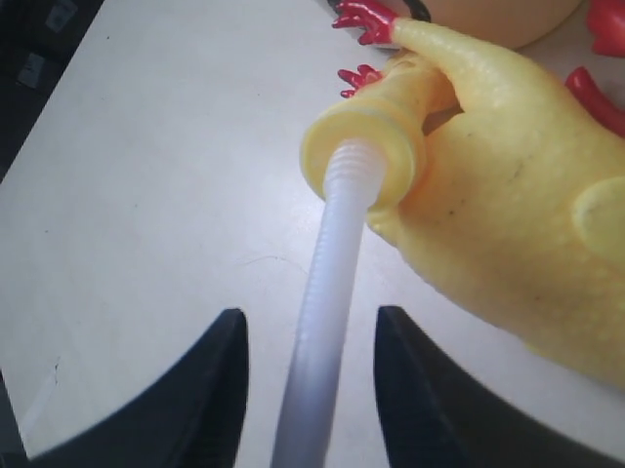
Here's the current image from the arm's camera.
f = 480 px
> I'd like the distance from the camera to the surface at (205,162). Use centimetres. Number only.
39.9
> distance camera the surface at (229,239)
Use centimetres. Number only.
35.2
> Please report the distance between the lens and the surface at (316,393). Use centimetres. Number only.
9.4
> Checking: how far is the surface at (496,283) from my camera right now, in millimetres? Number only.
158
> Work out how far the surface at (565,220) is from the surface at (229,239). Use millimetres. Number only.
249
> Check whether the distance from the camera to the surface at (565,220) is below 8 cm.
No
